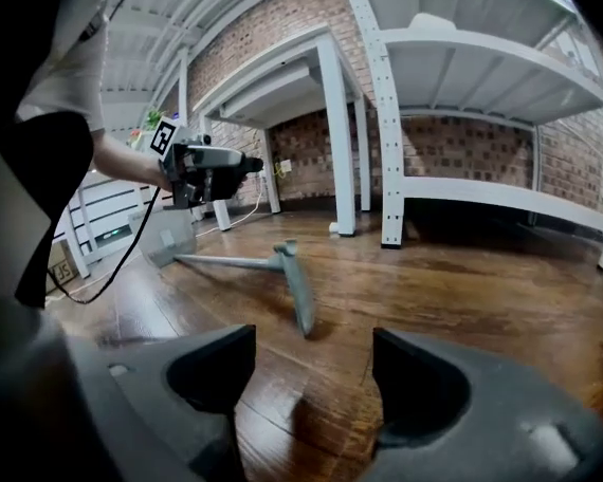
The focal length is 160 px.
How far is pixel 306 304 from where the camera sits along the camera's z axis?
0.176m

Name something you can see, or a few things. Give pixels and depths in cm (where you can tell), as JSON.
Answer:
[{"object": "handle", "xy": [227, 260]}, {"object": "pan", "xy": [169, 237], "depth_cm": 53.6}]

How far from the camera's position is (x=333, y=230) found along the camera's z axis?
0.603m

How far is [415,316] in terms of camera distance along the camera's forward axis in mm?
175

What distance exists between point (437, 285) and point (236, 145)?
1.746 metres

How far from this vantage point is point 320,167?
1.058 m

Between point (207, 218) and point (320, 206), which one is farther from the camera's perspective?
point (207, 218)

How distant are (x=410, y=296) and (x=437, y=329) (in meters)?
0.072

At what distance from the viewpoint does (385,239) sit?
39.5 cm

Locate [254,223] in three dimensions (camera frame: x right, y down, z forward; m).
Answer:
(-0.303, -0.113, 1.016)

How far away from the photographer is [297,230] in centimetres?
69.2

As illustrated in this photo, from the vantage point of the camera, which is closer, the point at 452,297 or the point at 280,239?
the point at 452,297

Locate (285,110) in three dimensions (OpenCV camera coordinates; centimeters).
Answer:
(-10.5, -75.8, 79.2)

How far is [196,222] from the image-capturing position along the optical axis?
1.736 m

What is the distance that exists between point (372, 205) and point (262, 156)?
911 mm

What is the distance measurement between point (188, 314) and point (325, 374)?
255mm

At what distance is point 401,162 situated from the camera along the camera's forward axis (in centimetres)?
31.9

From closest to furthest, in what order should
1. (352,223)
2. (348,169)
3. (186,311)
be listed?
(186,311), (348,169), (352,223)
